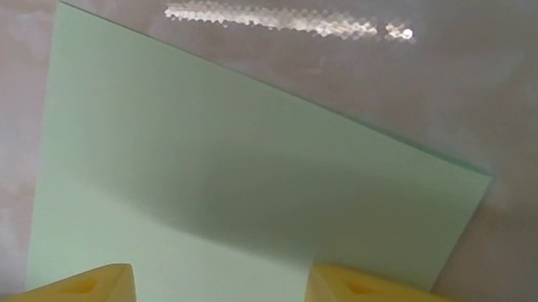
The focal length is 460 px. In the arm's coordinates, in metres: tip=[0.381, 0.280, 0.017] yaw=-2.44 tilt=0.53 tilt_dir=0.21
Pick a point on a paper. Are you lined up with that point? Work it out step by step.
Paper: at (190, 171)
Where the gripper would land: (240, 267)
Gap right in the image ~ -0.011 m
Gap up in the image ~ 0.020 m
Image right, in the arm's axes = (cos(yaw), sin(yaw)) = (cos(-2.44), sin(-2.44)) = (-0.764, -0.645)
Image up, in the arm's axes = (-sin(yaw), cos(yaw)) = (0.645, -0.764)
Move = gap right * image right + gap up * image up = -0.011 * (-0.764, -0.645) + 0.020 * (0.645, -0.764) = (0.021, -0.008) m
Target = tip + move = (0.381, 0.280) + (0.021, -0.008) = (0.402, 0.272) m
Length of the move = sqrt(0.021**2 + (-0.008)**2) = 0.022 m
Lined up (within 0.02 m)? 0.022 >= 0.02, so no
